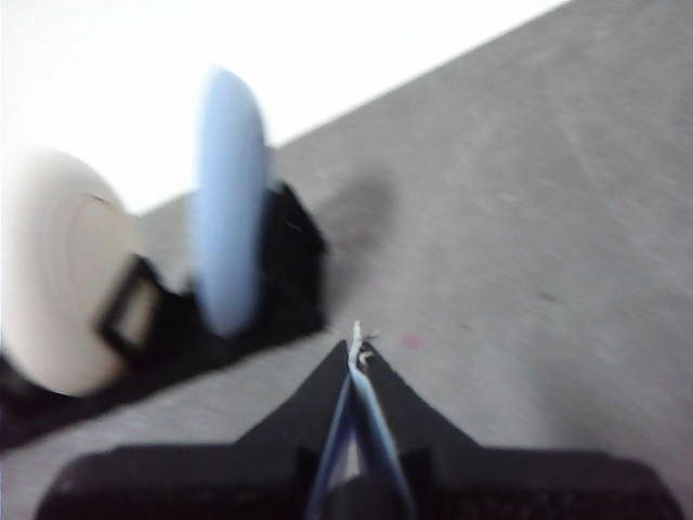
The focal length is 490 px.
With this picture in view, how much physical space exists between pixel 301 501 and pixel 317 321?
0.312 m

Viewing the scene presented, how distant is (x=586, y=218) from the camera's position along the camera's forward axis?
336mm

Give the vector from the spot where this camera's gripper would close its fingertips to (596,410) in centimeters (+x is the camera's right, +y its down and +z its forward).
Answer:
(11.5, 4.7, 10.1)

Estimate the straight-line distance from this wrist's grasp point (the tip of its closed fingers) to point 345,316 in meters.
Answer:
0.243

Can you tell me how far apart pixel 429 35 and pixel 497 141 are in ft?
0.990

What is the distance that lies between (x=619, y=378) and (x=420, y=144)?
0.370m

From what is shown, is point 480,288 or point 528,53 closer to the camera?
point 480,288

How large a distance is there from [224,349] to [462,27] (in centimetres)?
56.2

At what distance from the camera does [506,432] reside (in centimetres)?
24.7

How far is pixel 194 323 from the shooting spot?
0.465 meters

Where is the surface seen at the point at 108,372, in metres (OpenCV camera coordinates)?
(-0.200, 0.092, 0.398)

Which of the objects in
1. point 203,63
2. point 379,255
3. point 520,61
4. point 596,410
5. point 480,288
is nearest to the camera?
point 596,410

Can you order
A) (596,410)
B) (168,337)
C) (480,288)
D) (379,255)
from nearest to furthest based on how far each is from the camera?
(596,410) → (480,288) → (379,255) → (168,337)

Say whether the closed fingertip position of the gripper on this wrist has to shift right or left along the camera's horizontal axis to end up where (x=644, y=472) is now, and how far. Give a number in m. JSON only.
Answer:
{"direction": "right", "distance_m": 0.033}

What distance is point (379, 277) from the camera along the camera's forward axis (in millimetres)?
394

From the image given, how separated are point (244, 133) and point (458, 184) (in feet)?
0.700

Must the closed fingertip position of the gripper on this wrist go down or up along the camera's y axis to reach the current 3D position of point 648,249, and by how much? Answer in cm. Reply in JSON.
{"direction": "up", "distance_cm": 3.1}

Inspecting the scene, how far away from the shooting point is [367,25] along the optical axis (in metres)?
0.690

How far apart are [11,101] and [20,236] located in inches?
22.14

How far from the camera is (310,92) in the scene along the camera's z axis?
2.449 feet

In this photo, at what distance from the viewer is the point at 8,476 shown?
1.388 ft

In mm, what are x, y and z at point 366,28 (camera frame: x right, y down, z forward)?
(16, -324, 692)

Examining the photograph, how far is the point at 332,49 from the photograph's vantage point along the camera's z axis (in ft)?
2.324

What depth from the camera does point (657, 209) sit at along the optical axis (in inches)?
12.32

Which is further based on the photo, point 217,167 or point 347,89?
point 347,89

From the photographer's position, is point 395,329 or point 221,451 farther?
point 395,329

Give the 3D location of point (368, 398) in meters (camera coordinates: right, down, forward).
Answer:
(0.003, 0.028, 0.098)
